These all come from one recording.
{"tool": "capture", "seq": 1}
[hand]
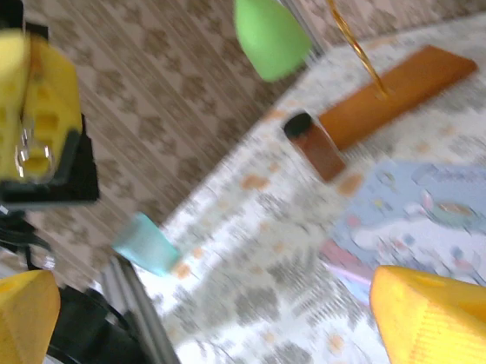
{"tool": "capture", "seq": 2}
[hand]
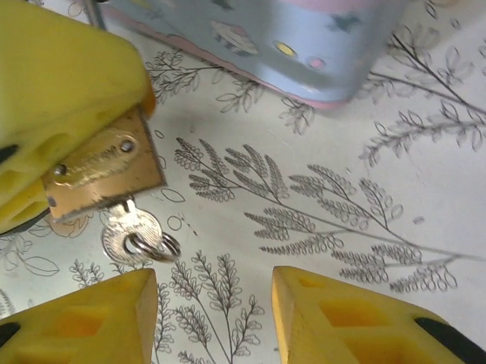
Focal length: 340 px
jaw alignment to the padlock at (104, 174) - Left 1.1 in and up 1.2 in.
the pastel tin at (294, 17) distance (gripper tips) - 2.8 in.
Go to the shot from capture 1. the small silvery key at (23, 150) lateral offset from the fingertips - Left 3.1 in.
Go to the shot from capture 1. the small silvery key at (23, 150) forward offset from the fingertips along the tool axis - 2.4 in.
